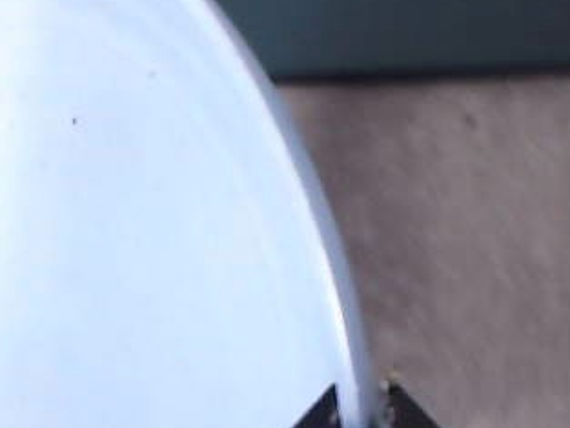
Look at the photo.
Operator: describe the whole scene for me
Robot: A large white curved-edge object, like a plate or shallow dish, fills the left side of the view. To its right is a brownish-grey surface, with a dark teal band across the top. Dark gripper tips show at the bottom edge, near the rim.
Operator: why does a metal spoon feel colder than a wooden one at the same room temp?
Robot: Metal conducts heat away from your hand faster than wood does.
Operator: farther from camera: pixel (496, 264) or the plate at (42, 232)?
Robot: Pixel (496, 264).
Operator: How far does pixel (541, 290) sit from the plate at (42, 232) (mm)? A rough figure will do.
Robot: ~168 mm.
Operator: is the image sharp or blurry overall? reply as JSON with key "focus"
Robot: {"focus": "blurry"}
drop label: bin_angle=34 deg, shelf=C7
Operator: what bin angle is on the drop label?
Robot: The bin angle is 34 degrees.
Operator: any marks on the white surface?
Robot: a tiny dark speck and a fainter one
